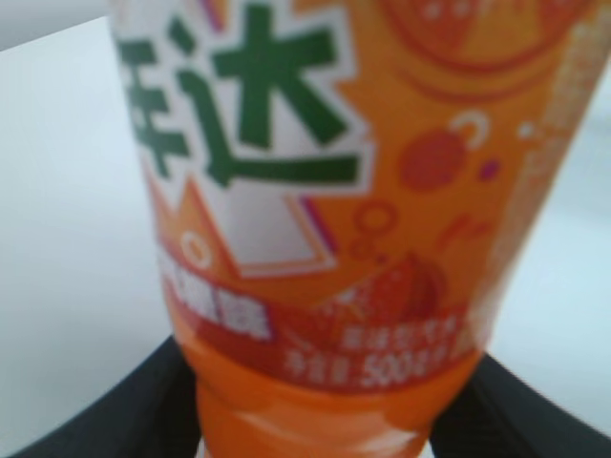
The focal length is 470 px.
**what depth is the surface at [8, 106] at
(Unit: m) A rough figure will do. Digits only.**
0.33

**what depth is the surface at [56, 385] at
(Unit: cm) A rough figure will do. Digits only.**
17

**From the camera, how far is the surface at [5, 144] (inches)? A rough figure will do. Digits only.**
11

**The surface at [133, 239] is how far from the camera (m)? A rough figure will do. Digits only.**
0.23

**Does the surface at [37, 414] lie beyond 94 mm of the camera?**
yes

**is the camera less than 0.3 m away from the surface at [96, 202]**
yes

